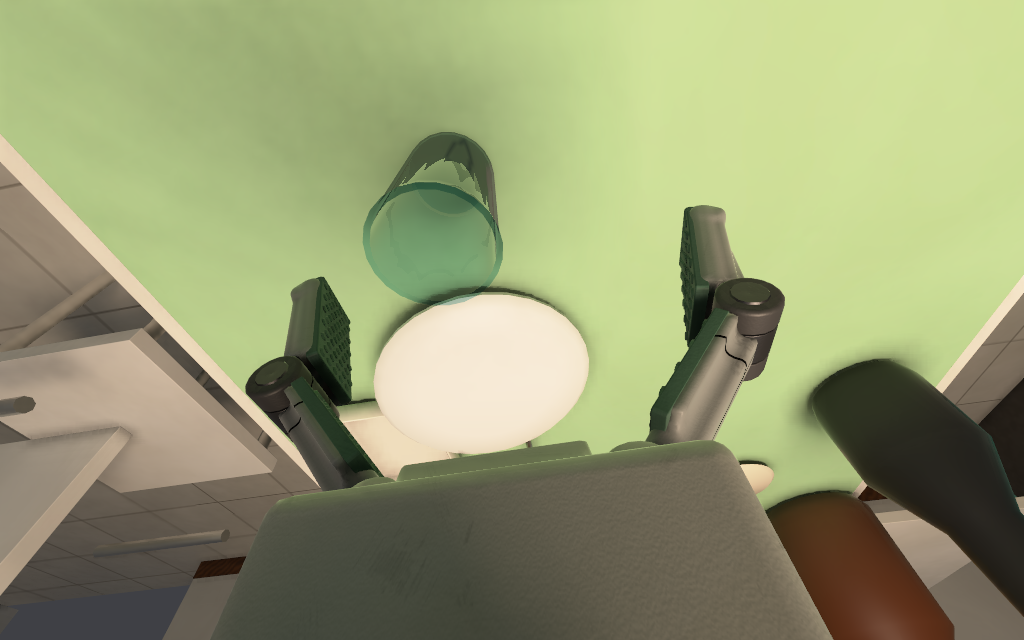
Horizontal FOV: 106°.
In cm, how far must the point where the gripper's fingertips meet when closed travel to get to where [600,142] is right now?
23.1

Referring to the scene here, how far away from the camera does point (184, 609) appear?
2.43m

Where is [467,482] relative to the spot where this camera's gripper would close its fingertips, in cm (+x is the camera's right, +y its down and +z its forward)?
(-0.3, 4.6, -9.6)

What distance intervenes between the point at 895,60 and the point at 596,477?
0.44 m

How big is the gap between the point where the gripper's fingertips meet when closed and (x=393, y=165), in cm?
23.3

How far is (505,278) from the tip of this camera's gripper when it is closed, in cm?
25.8

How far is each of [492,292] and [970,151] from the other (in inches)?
17.70

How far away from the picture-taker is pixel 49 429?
37.65 inches

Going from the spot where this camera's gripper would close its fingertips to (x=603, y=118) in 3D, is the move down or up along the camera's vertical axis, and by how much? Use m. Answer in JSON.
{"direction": "up", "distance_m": 0.144}

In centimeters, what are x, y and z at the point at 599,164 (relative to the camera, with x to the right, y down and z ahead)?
(7.7, -13.6, 34.2)

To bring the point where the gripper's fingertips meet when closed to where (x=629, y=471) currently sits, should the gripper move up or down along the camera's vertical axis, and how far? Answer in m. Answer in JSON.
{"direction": "down", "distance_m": 0.043}

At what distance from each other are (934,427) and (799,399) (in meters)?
0.14

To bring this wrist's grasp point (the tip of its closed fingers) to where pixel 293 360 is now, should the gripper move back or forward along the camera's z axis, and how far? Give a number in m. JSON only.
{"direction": "back", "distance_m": 0.042}

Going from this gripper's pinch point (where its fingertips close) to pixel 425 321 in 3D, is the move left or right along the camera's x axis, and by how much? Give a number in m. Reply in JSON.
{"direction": "left", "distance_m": 0.085}

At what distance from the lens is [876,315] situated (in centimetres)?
46.8

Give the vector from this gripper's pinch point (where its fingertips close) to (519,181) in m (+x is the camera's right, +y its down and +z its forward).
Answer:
(0.010, -0.103, 0.192)

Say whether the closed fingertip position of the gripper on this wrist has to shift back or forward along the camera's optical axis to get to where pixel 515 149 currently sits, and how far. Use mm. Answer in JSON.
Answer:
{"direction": "forward", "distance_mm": 175}

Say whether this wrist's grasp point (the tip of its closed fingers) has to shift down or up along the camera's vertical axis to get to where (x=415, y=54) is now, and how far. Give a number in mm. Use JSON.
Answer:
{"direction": "up", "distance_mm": 174}

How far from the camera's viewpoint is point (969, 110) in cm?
32.6

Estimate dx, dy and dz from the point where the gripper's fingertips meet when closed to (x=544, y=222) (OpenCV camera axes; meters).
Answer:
(0.035, -0.073, 0.218)
